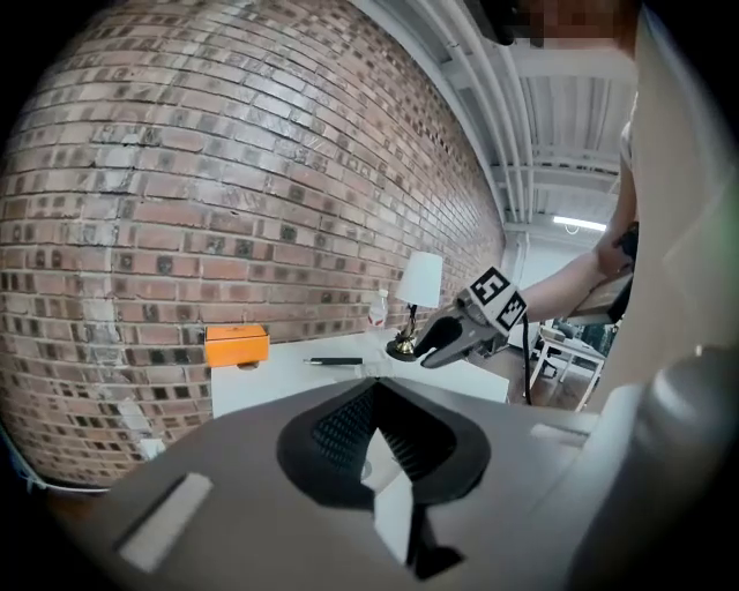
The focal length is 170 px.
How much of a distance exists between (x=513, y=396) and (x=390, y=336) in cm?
235.8

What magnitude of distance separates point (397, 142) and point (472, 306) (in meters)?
0.849

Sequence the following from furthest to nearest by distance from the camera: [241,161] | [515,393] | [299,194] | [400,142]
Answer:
[515,393] > [400,142] > [299,194] > [241,161]

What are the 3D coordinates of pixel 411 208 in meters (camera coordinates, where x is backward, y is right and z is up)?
(-0.838, 0.213, 0.450)

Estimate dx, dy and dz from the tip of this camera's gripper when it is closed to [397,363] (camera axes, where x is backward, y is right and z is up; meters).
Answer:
(-0.477, 0.088, -0.188)

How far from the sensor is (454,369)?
0.606 meters

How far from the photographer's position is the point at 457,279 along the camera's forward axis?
155.4 centimetres

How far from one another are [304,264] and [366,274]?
274mm

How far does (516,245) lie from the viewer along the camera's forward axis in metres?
3.547

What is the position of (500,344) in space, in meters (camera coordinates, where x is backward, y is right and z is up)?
(-0.243, 0.214, -0.082)

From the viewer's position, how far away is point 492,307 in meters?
0.224

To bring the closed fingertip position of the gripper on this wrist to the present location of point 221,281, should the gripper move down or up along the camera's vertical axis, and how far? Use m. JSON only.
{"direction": "up", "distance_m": 0.089}

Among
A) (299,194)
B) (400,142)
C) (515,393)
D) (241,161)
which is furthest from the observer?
(515,393)

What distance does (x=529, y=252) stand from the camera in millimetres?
3398

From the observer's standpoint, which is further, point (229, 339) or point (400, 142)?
point (400, 142)

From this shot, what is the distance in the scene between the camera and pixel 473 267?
1912 mm

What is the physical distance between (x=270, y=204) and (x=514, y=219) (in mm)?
4745

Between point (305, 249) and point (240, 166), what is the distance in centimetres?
29.9

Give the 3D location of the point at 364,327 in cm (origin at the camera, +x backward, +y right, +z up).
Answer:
(-78.0, -2.9, -14.8)

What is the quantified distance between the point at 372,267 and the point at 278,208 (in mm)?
424

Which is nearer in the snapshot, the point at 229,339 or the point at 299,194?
the point at 229,339

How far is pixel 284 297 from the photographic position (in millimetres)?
500

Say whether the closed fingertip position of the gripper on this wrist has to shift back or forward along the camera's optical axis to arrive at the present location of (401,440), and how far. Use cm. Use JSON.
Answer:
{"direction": "back", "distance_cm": 3.3}

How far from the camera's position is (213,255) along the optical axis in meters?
0.341

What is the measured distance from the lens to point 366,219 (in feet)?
2.150

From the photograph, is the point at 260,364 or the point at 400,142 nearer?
the point at 260,364

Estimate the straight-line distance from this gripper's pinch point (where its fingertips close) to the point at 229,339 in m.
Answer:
0.413
